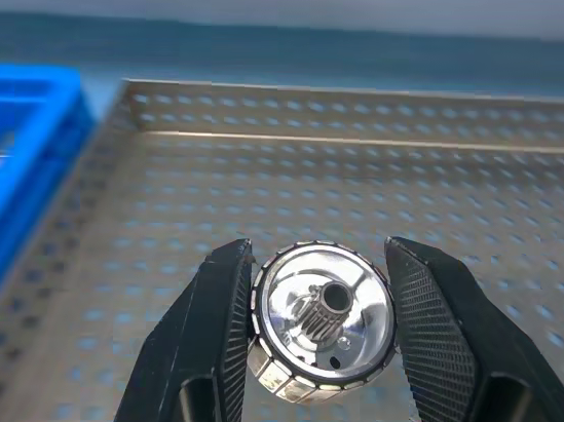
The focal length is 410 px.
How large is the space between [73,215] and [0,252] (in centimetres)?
4.5

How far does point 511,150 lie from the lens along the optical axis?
0.32 m

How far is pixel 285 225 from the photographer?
25.9cm

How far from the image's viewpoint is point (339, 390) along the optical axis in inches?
3.34

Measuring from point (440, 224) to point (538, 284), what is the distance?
0.06 metres

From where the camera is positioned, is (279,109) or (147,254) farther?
(279,109)

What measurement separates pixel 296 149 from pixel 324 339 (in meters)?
0.23

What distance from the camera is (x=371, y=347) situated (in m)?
0.09

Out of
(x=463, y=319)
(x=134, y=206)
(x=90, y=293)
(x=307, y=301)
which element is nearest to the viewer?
(x=463, y=319)

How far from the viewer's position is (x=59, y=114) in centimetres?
23.3

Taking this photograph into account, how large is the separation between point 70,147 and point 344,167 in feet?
0.61

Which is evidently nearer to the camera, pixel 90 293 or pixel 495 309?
pixel 495 309

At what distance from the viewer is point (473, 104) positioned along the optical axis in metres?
0.30

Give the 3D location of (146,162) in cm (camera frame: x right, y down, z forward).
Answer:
(-9.7, -3.5, 28.9)

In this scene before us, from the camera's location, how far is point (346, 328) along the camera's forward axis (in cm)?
9.2

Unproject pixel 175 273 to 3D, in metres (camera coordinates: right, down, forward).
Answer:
(-0.060, 0.035, 0.230)

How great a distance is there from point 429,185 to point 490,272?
0.07 metres

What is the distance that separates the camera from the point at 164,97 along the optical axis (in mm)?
300

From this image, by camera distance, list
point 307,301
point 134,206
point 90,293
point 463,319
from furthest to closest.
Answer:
point 134,206 > point 90,293 > point 307,301 > point 463,319

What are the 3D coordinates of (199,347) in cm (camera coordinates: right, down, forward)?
(-1.3, 2.1, 6.2)

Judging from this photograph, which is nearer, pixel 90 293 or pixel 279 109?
pixel 90 293

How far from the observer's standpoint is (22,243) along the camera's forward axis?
21.5cm

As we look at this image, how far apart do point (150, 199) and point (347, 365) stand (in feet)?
0.68
